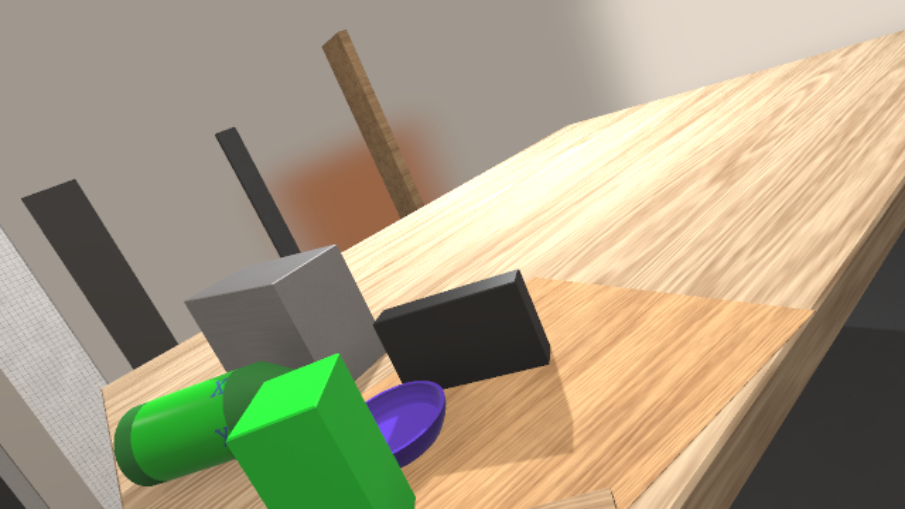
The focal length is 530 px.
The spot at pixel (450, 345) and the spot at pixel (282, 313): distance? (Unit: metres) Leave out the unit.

0.137

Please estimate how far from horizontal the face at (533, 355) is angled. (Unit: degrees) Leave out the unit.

90

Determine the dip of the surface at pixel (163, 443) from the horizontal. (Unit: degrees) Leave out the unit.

71

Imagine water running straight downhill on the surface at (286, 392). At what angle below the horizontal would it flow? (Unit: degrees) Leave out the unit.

0

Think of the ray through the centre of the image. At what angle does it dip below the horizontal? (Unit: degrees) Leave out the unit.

15

